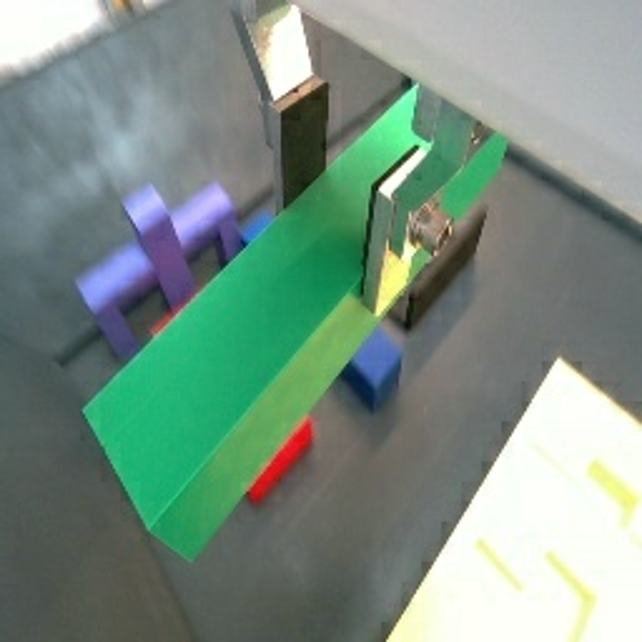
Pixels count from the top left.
From where this photo was taken, how far away is pixel (94, 239) in mm?
approx. 420 millimeters
pixel (33, 141) or pixel (369, 111) nearer to camera
pixel (33, 141)
distance from pixel (164, 317) to pixel (94, 239) in mm?
approx. 98 millimeters
How far does the camera sit from pixel (254, 267) in mm?
approx. 150 millimeters
For this image, is the camera closer to pixel (462, 254) or not, when compared with pixel (412, 472)? Return a boolean.
false
